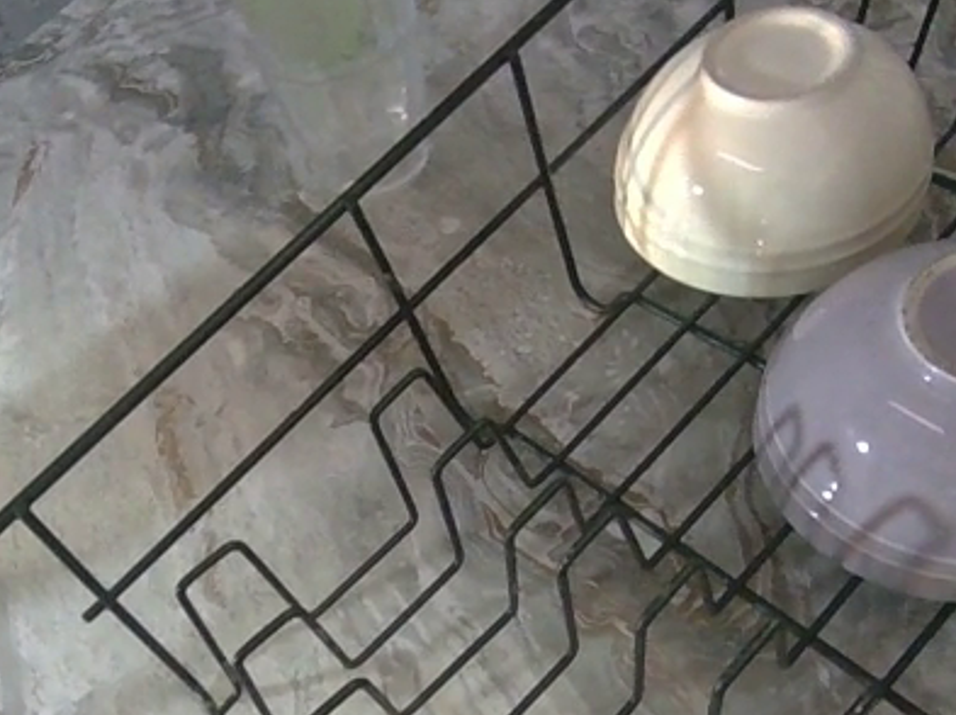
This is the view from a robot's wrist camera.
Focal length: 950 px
With the gripper opened to 20 cm, will the cream bowl seen at <777, 154> fit between the fingers? True or false? True
Which is closer to where the photo was taken from, the cream bowl seen at <777, 154> or the lilac bowl seen at <949, 426>? lilac bowl
